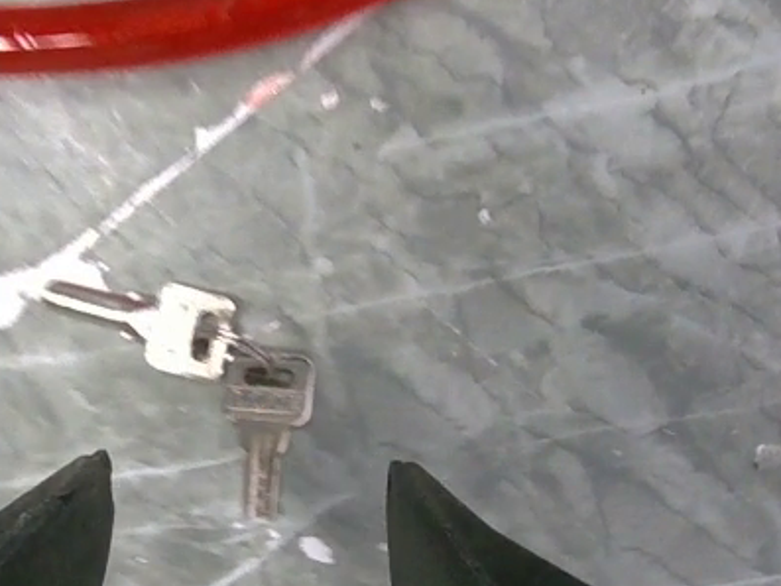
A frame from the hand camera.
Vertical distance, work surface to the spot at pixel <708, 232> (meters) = 0.000
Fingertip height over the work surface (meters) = 0.036
